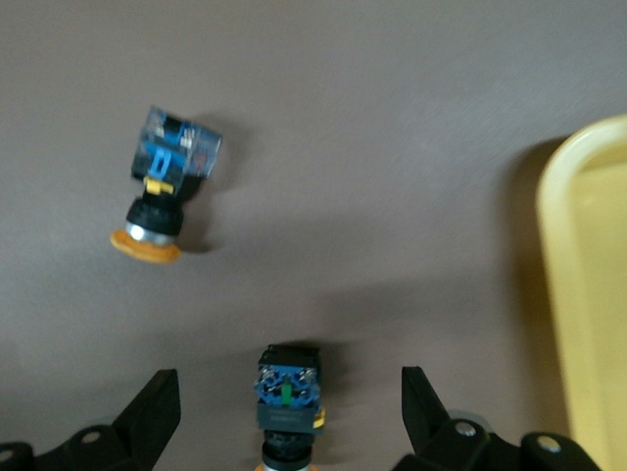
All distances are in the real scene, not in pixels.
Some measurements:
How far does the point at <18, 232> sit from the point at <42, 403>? Estimated: 0.115 m.
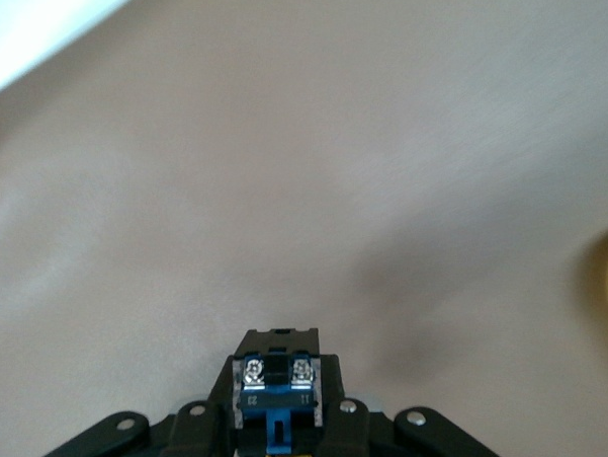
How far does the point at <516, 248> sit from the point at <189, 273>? Estimated: 0.200 m.
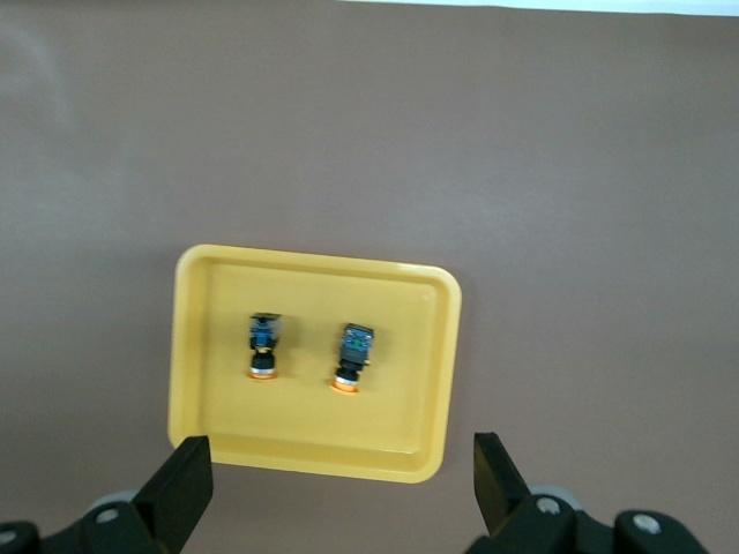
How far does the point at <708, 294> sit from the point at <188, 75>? Estimated: 0.673 m.
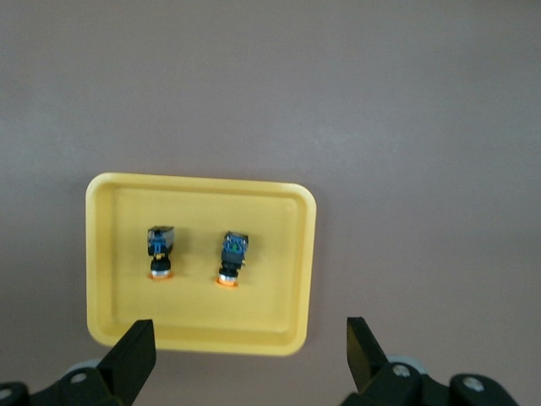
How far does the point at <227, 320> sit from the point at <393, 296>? Estimated: 0.266 m.
